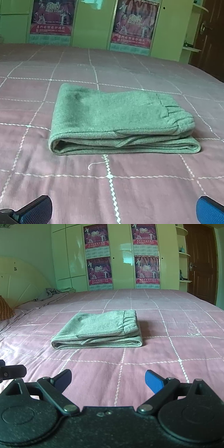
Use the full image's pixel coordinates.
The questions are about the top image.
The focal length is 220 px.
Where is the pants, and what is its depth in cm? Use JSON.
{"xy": [122, 125], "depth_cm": 38.4}
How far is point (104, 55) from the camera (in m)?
1.13
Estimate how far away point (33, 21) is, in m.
1.51
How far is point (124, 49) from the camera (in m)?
1.82
